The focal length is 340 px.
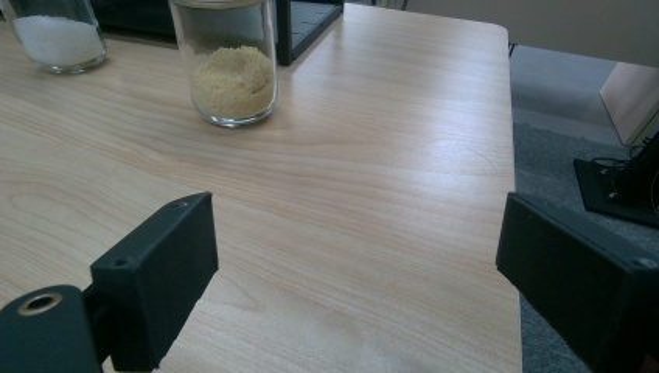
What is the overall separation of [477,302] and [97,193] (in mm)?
199

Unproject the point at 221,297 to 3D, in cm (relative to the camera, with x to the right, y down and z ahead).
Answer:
(-4.5, 4.7, 14.1)

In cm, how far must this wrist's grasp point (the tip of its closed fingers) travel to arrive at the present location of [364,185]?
8.6

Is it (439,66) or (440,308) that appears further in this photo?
(439,66)

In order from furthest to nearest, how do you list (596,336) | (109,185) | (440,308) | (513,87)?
(513,87) > (109,185) > (440,308) > (596,336)

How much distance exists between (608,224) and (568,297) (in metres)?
1.316

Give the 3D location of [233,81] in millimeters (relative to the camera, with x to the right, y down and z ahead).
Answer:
(-60, -66, 212)

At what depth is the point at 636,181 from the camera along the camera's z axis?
1088mm

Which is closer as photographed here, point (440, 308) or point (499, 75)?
point (440, 308)

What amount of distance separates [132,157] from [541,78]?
2.251 metres

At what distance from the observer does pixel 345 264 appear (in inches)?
6.11

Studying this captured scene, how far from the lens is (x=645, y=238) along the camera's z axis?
3.393 ft

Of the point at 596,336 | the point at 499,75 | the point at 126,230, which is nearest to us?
the point at 596,336

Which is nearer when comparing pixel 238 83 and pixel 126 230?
pixel 126 230

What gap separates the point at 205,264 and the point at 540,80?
2.282 m

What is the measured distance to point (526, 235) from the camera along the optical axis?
85mm

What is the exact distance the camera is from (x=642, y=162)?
105.3cm

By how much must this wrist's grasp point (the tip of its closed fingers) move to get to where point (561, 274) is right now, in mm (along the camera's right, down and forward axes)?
(43, 13, -38)

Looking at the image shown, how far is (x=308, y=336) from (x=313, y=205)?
71 mm

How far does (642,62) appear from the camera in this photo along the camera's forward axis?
1246 millimetres

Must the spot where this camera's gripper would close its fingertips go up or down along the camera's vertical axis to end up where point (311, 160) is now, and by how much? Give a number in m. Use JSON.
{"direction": "up", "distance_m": 0.022}

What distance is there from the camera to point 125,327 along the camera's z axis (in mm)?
61

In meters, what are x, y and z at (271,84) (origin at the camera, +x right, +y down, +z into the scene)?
(-0.039, -0.069, 0.229)

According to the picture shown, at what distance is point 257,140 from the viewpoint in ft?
0.744

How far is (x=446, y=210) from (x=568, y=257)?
11.3 cm

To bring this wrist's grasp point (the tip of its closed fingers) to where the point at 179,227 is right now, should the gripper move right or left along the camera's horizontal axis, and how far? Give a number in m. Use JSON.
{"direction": "left", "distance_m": 0.042}

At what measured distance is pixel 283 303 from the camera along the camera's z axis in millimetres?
140
